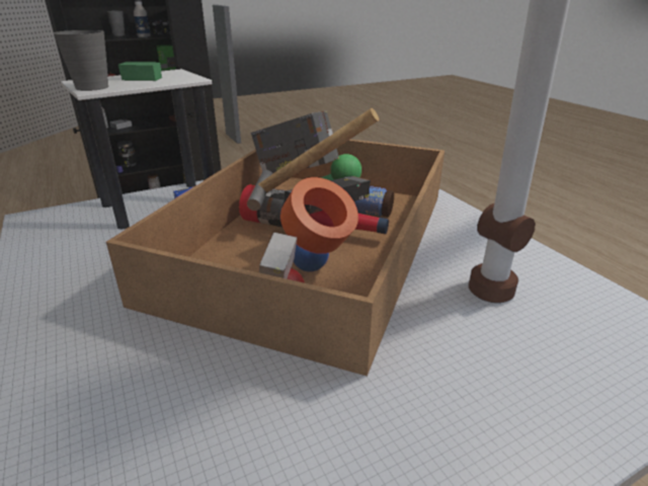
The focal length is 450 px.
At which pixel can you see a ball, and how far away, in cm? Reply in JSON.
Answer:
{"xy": [345, 167], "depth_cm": 93.8}

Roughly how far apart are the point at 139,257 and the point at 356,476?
0.41 meters

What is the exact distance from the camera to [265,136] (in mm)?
933

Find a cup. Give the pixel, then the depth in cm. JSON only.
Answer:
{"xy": [84, 58], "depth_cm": 79.3}

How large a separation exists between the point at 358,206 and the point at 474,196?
2062 mm

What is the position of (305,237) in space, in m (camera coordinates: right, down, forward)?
(-0.028, -0.008, 0.686)

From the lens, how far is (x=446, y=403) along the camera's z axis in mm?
556

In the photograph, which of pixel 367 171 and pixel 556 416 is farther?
pixel 367 171

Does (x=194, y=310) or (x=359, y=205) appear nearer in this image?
(x=194, y=310)

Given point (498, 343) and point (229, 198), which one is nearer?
point (498, 343)

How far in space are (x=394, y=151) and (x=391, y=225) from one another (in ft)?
0.66

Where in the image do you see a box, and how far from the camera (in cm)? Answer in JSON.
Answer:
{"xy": [278, 256], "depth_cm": 63.5}

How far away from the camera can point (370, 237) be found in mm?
910

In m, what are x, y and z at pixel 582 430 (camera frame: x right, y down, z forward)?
(0.298, 0.216, 0.522)

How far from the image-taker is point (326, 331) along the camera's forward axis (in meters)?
0.58

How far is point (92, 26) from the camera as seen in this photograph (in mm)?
2375

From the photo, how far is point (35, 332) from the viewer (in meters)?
0.67

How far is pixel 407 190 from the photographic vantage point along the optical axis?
108.8 centimetres

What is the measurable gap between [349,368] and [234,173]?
0.51 meters

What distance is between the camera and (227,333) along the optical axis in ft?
2.15
